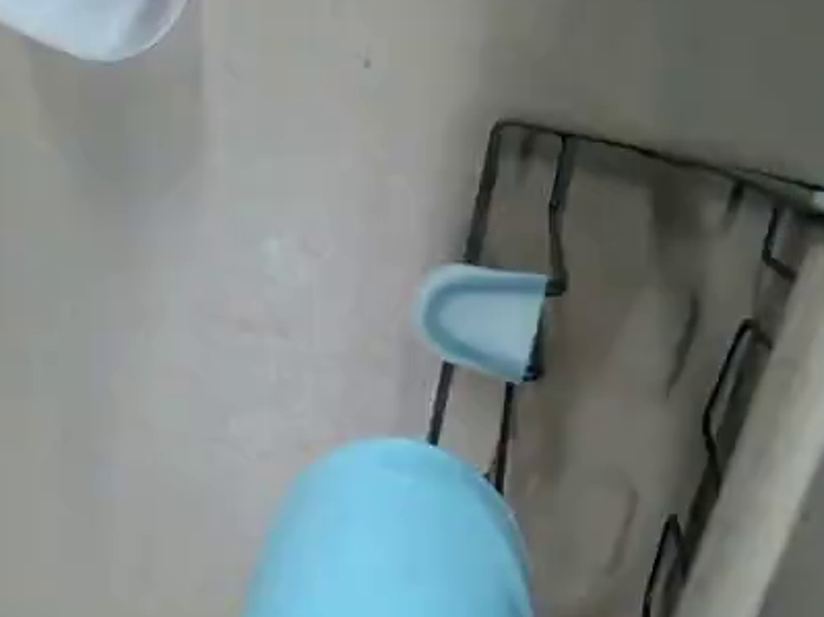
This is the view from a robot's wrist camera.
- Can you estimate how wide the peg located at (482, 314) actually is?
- 0.9 inches
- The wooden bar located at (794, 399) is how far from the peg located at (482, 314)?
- 2.2 inches
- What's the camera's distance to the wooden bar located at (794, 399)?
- 5.0 inches
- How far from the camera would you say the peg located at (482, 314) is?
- 6.0 inches
